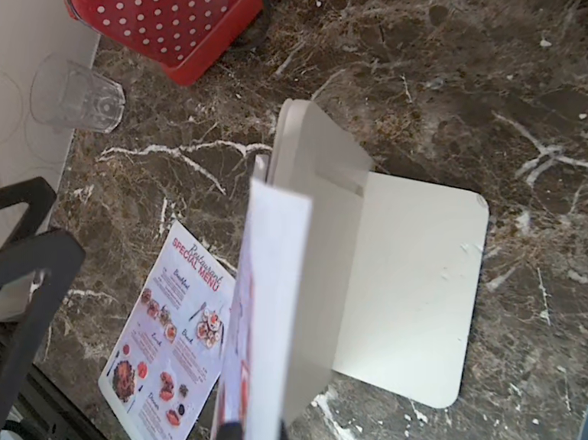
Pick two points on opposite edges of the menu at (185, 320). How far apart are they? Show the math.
True span ~ 20.7 cm
Edge pixels: (130, 436), (215, 258)
Span in the image = sqrt((215 - 130)**2 + (436 - 258)**2) = 197 px
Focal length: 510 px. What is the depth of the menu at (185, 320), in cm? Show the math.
Distance = focal length * true span / span in the image = 510 * 20.7 / 197 = 53.6 cm
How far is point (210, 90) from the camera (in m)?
0.573
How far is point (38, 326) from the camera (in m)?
0.205
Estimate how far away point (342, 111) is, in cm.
46.3
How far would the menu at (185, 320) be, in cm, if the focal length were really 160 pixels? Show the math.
Distance = focal length * true span / span in the image = 160 * 20.7 / 197 = 16.8 cm
